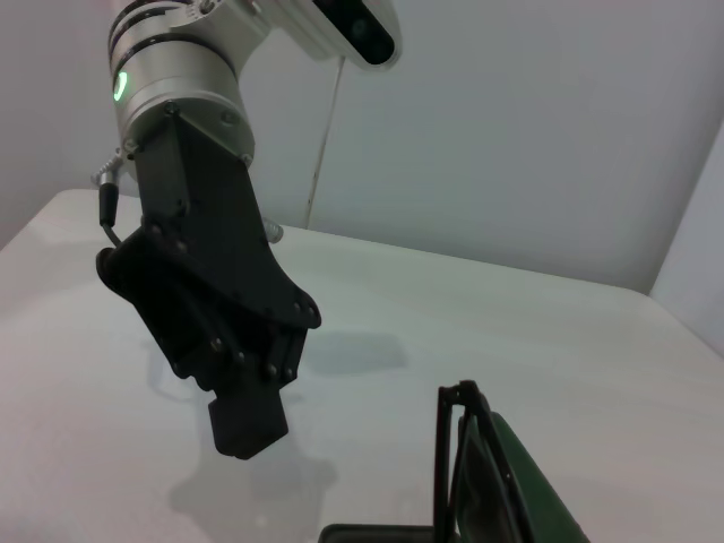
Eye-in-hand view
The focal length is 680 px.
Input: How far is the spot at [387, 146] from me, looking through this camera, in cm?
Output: 81.9
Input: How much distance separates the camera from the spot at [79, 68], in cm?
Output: 73.7
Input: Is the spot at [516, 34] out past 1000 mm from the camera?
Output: No
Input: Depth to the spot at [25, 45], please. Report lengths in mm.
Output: 720
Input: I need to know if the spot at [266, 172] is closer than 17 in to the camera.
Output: No
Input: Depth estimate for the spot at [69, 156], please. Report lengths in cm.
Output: 78.4
